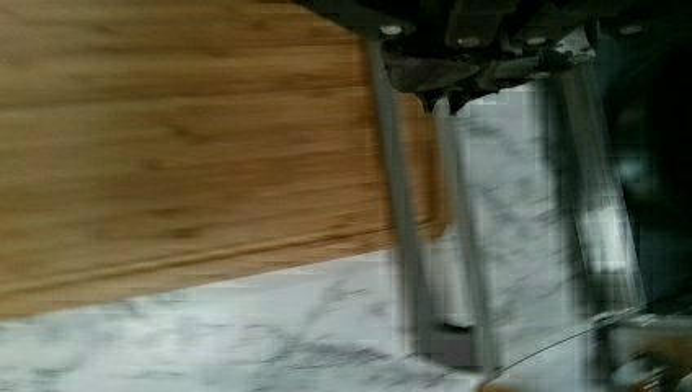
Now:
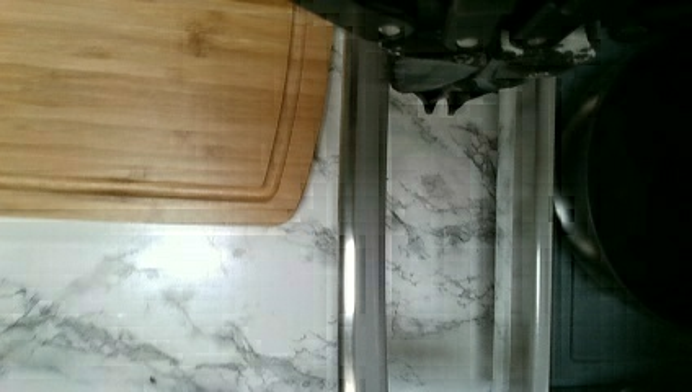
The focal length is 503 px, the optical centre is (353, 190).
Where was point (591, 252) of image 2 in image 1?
[659, 199]
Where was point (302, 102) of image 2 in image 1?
[436, 145]
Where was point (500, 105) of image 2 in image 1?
[550, 120]
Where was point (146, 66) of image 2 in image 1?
[334, 142]
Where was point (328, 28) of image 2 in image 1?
hidden
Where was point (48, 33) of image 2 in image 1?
[266, 132]
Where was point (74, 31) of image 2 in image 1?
[282, 128]
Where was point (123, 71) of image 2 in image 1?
[321, 149]
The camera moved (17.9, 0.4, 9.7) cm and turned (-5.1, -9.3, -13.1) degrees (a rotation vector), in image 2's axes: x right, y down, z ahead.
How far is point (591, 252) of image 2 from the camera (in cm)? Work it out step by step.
Same point in image 1: (659, 199)
Lens distortion: small
Corrected for the turn = (659, 199) rotated by (5.1, 9.3, 13.1) degrees = (776, 240)
Shift in x = 776 − 591 = 185 px
Pixels from centre = 776 − 353 = 423 px
Depth = (focal length × move right − pixels from centre × move ahead) / shift = (503 × 17.9 − 423 × 9.7) / 185 = (9003.7 − 4103.1) / 185 = 4900.6 / 185 = 26.5 cm
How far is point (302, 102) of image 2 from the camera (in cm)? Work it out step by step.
Same point in image 1: (436, 145)
Lens distortion: small
Corrected for the turn = (436, 145) rotated by (5.1, 9.3, 13.1) degrees = (538, 128)
Shift in x = 538 − 302 = 236 px
Pixels from centre = 538 − 353 = 185 px
Depth = (focal length × move right − pixels from centre × move ahead) / shift = (503 × 17.9 − 185 × 9.7) / 236 = (9003.7 − 1794.5) / 236 = 7209.2 / 236 = 30.5 cm
